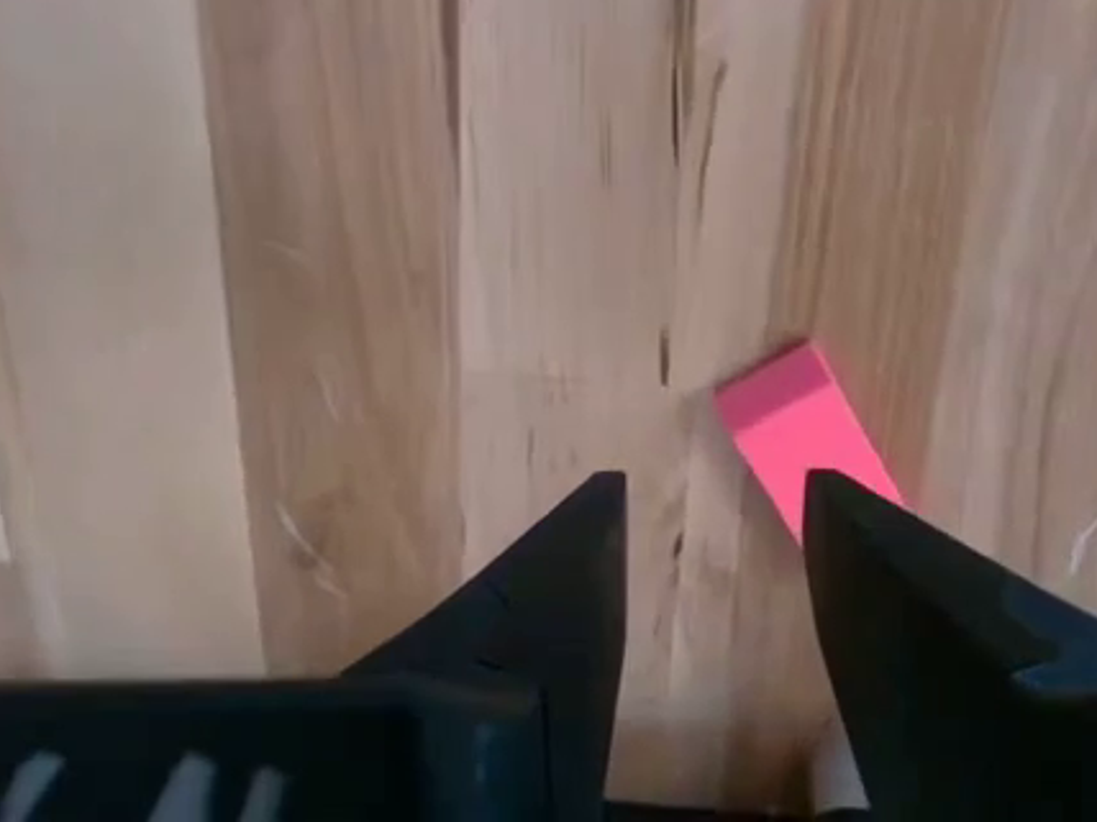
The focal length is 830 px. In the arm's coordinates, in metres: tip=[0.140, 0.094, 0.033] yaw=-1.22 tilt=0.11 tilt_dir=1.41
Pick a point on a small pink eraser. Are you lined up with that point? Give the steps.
Small pink eraser: pixel (788, 413)
Where the gripper would land: (727, 389)
Gap right in the picture ≈ 0.012 m
Gap up in the picture ≈ -0.003 m
Picture right, in the arm's axes = (cos(yaw), sin(yaw)) = (cos(-1.22), sin(-1.22)) = (0.344, -0.939)
Picture up, in the arm's axes = (-sin(yaw), cos(yaw)) = (0.939, 0.344)
Move = gap right × picture right + gap up × picture up = 0.012 × (0.344, -0.939) + (-0.003) × (0.939, 0.344) = (0.001, -0.012) m
New position = tip + move = (0.140, 0.094) + (0.001, -0.012) = (0.141, 0.082) m
Length of the move = √(0.001² + (-0.012)²) = 0.012 m
Lined up (within 0.02 m)? 0.012 < 0.02, so yes
